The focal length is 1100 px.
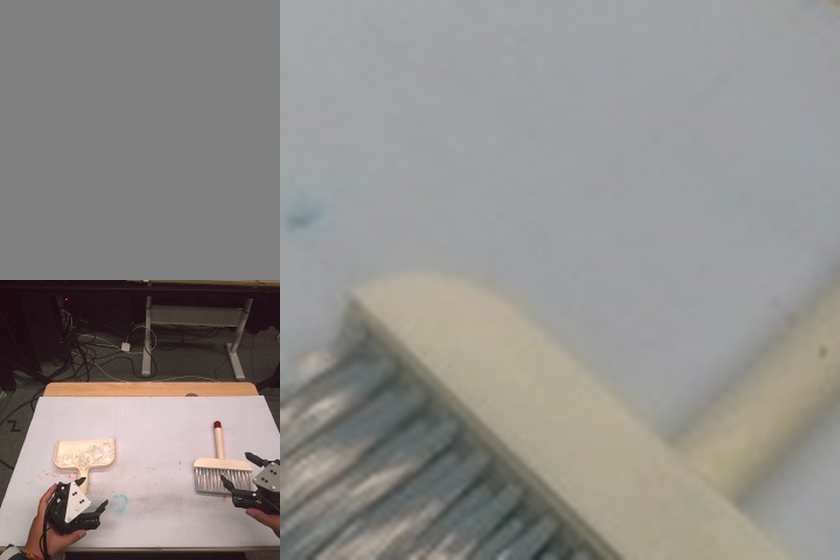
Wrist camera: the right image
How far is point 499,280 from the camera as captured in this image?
0.291 m

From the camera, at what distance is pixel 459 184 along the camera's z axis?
1.013ft

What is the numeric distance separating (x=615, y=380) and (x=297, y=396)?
0.284ft

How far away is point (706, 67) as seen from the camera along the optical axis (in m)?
0.391

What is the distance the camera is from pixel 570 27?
378mm

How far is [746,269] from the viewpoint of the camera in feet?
1.075

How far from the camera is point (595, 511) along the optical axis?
0.744 feet

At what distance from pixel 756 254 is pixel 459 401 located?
0.132 metres

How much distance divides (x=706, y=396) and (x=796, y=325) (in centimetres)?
3.0

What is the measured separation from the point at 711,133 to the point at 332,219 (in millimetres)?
142

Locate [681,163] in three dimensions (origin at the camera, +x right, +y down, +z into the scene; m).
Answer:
(0.038, -0.038, 0.350)

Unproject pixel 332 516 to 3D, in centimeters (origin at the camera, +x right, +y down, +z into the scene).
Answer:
(-4.3, 4.5, 21.4)

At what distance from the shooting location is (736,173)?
1.168 ft

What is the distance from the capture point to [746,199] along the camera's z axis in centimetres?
35.0

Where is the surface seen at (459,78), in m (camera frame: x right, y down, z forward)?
(-0.032, -0.063, 0.339)

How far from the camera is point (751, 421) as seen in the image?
262 mm

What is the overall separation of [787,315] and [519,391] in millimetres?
110
